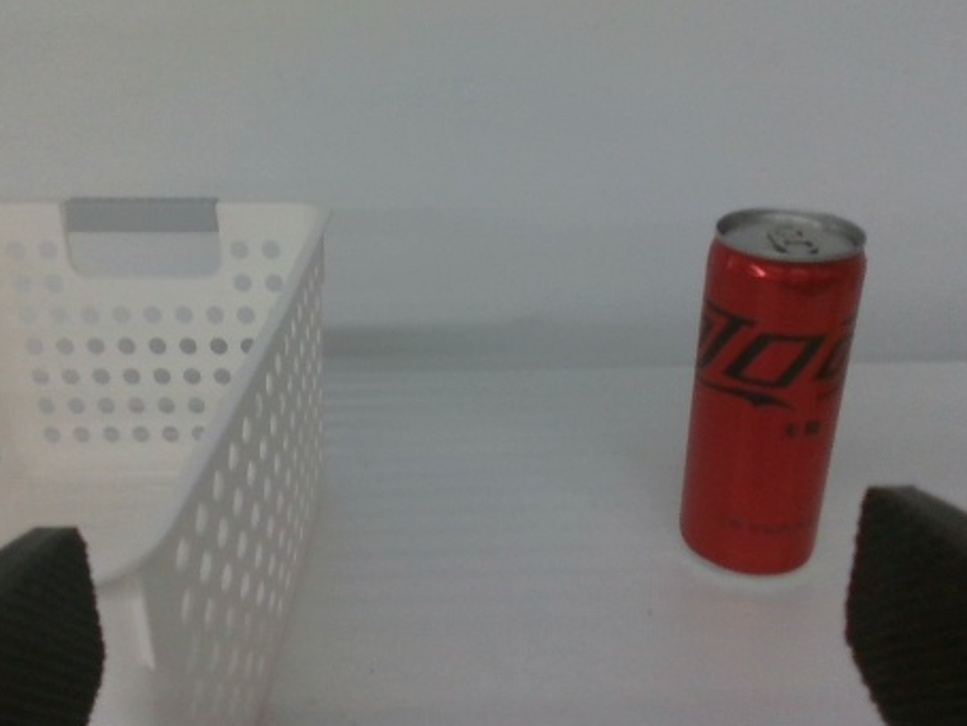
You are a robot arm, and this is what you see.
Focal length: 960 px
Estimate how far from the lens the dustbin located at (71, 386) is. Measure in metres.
0.464 metres
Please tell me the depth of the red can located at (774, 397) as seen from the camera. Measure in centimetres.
36.1 centimetres
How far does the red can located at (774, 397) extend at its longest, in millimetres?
148 millimetres
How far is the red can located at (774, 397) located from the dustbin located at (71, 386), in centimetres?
31.9 centimetres
